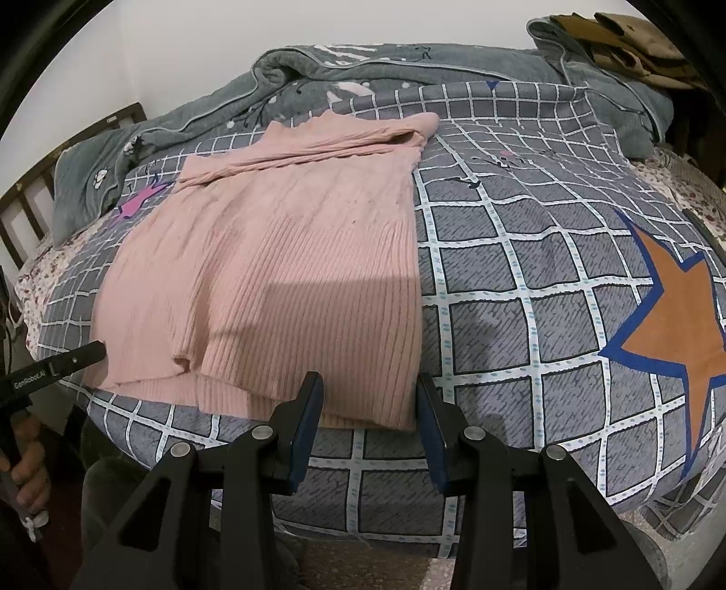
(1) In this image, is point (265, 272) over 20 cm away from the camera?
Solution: no
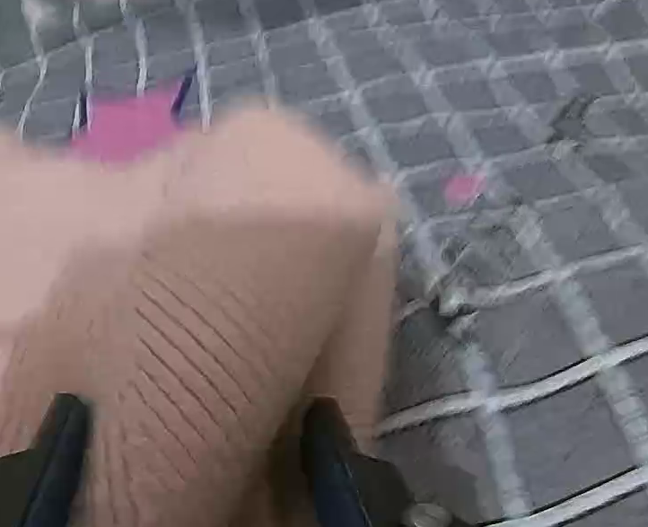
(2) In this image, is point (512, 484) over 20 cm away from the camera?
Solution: no
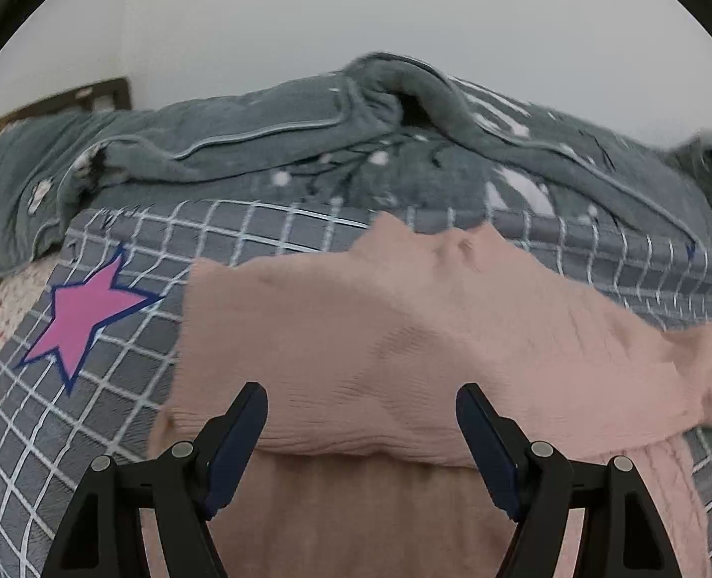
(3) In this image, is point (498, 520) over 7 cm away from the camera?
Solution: yes
